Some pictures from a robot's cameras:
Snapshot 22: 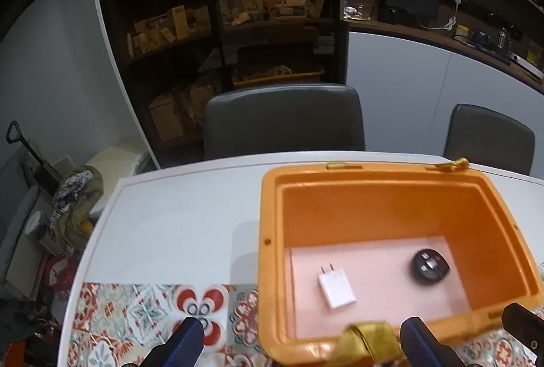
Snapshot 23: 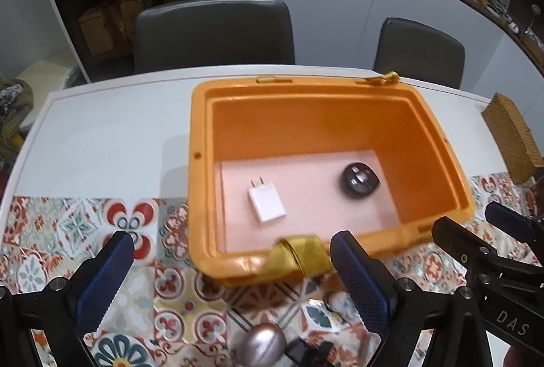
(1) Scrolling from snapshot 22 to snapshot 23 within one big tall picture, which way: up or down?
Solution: down
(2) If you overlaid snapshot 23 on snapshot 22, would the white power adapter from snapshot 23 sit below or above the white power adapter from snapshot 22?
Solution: above
